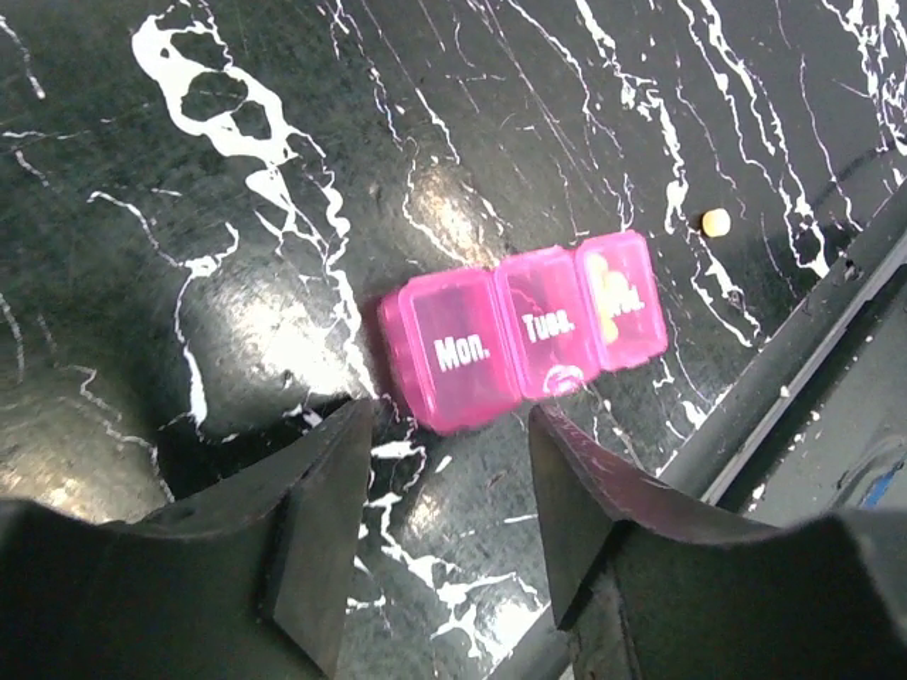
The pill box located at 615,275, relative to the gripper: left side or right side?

right

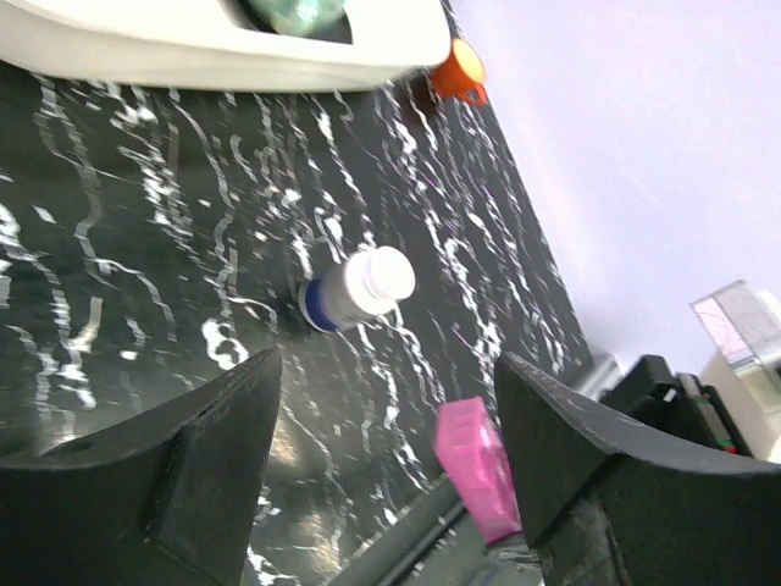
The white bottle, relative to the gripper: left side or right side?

left

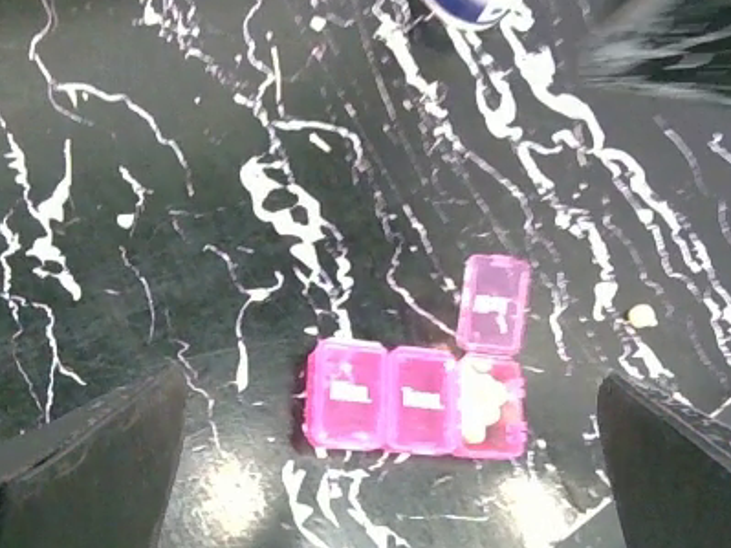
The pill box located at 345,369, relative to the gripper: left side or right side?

left

